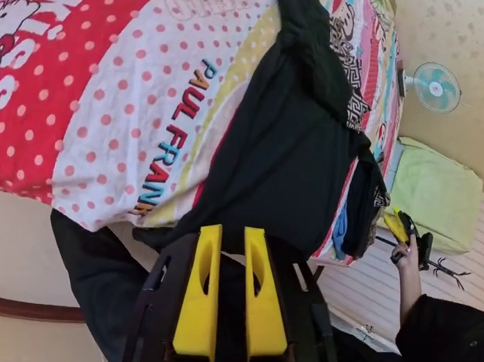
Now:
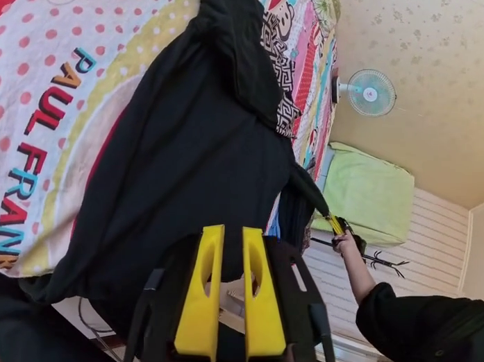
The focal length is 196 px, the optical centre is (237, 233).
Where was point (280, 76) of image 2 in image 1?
[349, 74]
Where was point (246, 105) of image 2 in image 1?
[323, 104]
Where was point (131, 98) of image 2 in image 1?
[242, 99]
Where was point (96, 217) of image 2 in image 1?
[218, 185]
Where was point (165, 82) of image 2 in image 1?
[265, 87]
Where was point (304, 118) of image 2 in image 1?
[373, 112]
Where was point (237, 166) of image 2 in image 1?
[315, 157]
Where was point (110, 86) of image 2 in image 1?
[228, 89]
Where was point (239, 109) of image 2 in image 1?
[318, 107]
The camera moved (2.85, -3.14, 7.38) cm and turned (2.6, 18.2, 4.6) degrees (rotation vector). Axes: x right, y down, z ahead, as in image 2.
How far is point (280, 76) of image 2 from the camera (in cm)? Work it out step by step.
In image 1: (349, 74)
Lens distortion: too large to triangulate
Estimated depth ≈ 43.2 cm
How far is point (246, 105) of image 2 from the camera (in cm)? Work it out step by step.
In image 1: (323, 104)
Lens distortion: too large to triangulate
Estimated depth ≈ 34.3 cm
